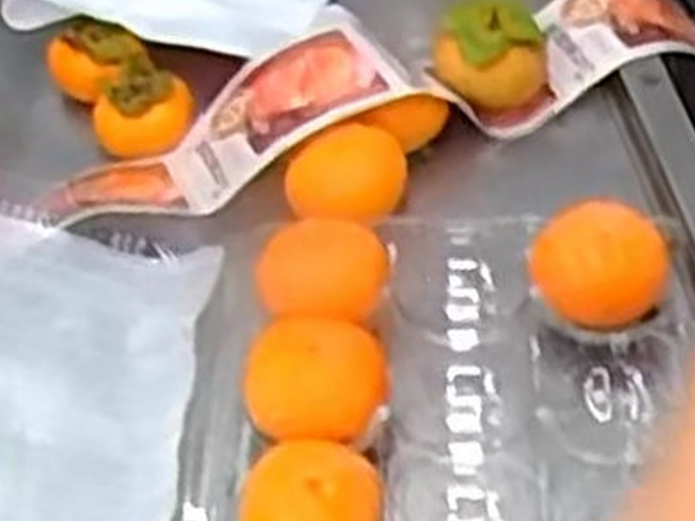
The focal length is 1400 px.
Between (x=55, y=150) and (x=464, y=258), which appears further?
(x=55, y=150)

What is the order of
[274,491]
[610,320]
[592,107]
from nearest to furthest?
1. [274,491]
2. [610,320]
3. [592,107]

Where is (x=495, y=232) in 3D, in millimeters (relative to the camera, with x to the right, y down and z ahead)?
(59, -12, 567)

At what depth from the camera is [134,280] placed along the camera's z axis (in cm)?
56.3

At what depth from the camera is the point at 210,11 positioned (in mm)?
654

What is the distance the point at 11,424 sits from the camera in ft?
1.648

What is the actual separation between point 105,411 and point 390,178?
161 millimetres

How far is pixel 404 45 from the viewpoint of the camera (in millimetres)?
830

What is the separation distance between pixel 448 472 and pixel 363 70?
17.8cm

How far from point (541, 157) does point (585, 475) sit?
0.178 metres

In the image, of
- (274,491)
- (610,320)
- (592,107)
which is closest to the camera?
(274,491)

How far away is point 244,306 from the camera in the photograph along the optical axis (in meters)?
0.573

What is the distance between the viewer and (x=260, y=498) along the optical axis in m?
0.475

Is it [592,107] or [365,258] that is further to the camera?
[592,107]

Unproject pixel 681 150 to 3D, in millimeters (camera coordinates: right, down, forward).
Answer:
(144, -48, 618)

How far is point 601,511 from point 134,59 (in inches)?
11.24

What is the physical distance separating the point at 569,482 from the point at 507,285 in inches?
4.00

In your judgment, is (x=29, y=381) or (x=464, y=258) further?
(x=464, y=258)

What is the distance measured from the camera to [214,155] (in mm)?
601

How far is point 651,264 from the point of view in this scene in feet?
1.732

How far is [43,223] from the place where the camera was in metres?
0.557

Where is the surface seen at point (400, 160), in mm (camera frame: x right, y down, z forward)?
(22, -42, 597)

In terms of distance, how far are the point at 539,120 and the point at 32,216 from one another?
228 mm
